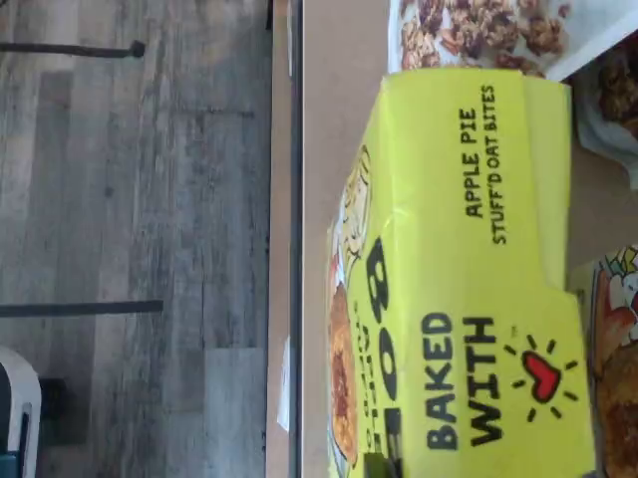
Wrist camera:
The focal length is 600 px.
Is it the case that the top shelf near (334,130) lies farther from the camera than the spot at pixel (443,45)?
yep
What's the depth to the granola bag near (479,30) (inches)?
9.4 in
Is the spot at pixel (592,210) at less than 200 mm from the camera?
nope
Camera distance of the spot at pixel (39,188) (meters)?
1.017 m
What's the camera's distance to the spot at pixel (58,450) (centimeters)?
92.1 cm
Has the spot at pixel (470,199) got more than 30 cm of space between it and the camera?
nope
